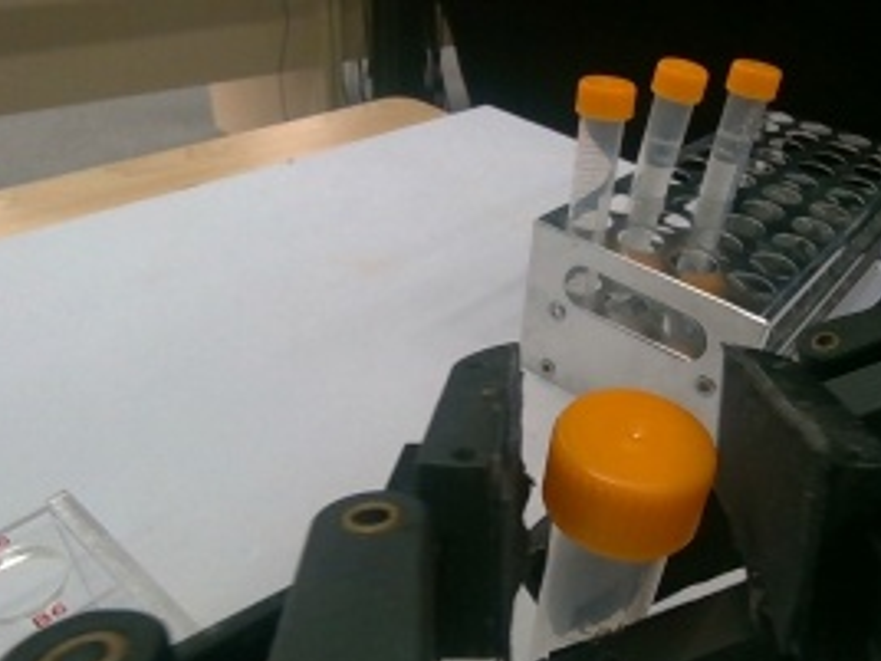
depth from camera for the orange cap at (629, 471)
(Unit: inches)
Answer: 3.3 in, roughly.
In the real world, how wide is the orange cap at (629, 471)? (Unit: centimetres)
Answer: Something like 1.9 cm.
